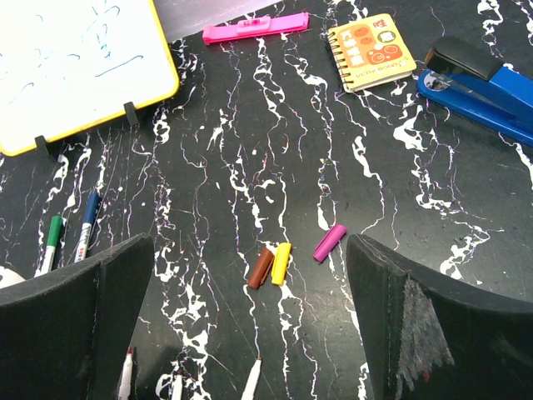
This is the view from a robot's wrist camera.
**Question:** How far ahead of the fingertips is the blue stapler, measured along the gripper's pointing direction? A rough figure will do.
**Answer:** About 0.20 m

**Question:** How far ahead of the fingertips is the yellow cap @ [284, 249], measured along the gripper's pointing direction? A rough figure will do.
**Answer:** About 0.09 m

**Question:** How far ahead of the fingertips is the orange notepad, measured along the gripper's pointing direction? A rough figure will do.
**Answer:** About 0.30 m

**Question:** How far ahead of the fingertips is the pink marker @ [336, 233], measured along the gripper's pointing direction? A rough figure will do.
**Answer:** About 0.10 m

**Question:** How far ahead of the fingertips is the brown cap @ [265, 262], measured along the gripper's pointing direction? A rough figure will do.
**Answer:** About 0.08 m

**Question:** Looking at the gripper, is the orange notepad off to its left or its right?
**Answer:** Right

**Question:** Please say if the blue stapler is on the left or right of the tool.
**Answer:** Right

